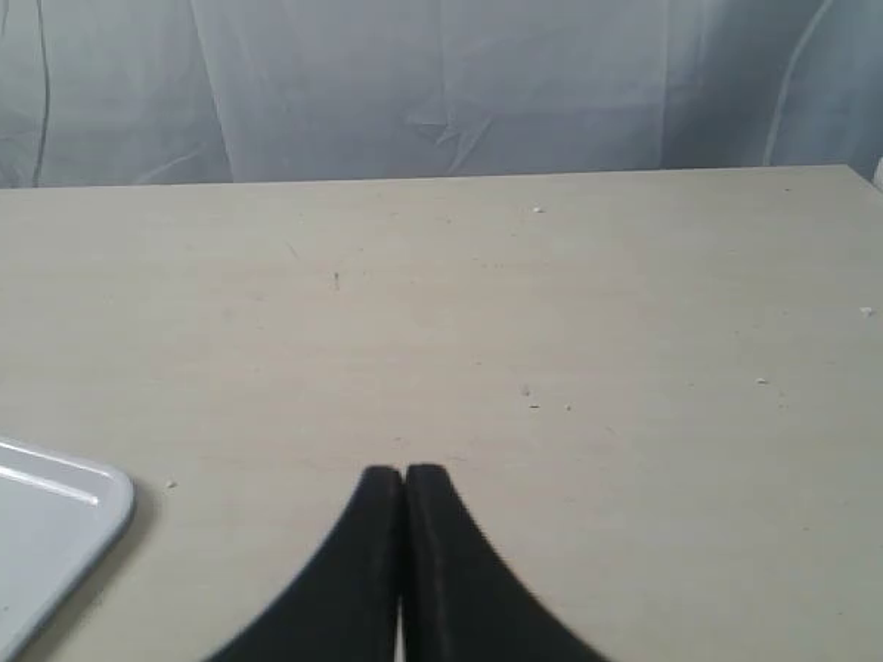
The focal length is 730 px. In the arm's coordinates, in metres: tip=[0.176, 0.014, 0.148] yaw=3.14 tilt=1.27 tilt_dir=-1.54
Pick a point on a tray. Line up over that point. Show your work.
Tray: pixel (27, 517)
Where the gripper would land: below the image
Gap right in the image ≈ -0.192 m
Gap up in the image ≈ 0.146 m
Image right, in the arm's axes = (cos(yaw), sin(yaw)) = (cos(3.14), sin(3.14)) = (-1.000, 0.002)
Image up, in the arm's axes = (-sin(yaw), cos(yaw)) = (-0.002, -1.000)
Move = gap right × image right + gap up × image up = -0.192 × (-1.000, 0.002) + 0.146 × (-0.002, -1.000) = (0.192, -0.146) m
Target = tip + move = (0.176, 0.014) + (0.192, -0.146) = (0.368, -0.132) m
Length of the move = √(0.192² + (-0.146)²) = 0.241 m
Lined up to begin with (within 0.02 m)? 0.241 ≥ 0.02, so no
